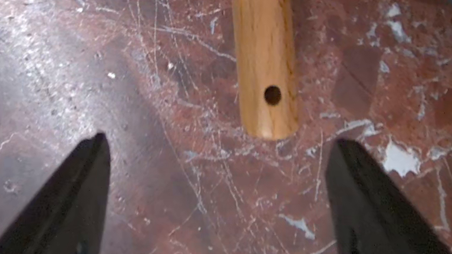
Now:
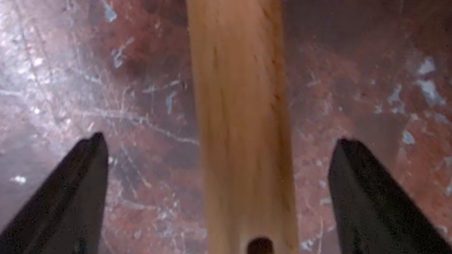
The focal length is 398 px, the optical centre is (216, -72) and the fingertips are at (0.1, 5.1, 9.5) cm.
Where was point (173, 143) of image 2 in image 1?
[214, 56]
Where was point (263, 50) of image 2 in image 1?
out of view
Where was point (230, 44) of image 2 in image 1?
out of view
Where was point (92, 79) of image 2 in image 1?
[163, 4]
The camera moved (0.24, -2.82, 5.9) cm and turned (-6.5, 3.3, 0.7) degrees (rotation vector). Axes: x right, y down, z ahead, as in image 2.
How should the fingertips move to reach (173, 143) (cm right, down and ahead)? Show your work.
Match in image 1: (214, 56)
Lens distortion: small
Without the rotation = (214, 56) rotated by (6.5, -3.3, -0.7) degrees = (193, 8)
Shift in y = 8 - 143 = -135 px
Pixels from centre = 8 - (-72) = 80 px
Depth = (focal length * move down - pixels from centre * move ahead) / shift = (398 * (-2.82) - 80 * 5.9) / (-135) = (-1122.36 - 472) / (-135) = -1594.36 / (-135) = 11.8 cm
Right of the camera ~ -1.3 cm
Down from the camera ~ 5.9 cm
Offset = (right, down, depth) - fingertips = (-1.3, 5.9, 11.8) - (0.1, 5.1, 9.5) = (-1.4, 0.8, 2.3) cm
Would closing now pinch that exact spot? no
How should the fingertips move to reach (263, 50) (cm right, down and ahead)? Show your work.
Match in image 1: out of view, so can't triangulate
Depth ~ 8.8 cm
Right of the camera ~ 1.0 cm
Down from the camera ~ 2.5 cm
Offset = (right, down, depth) - fingertips = (1.0, 2.5, 8.8) - (0.1, 5.1, 9.5) = (0.9, -2.6, -0.7) cm
Would closing now pinch that exact spot? no
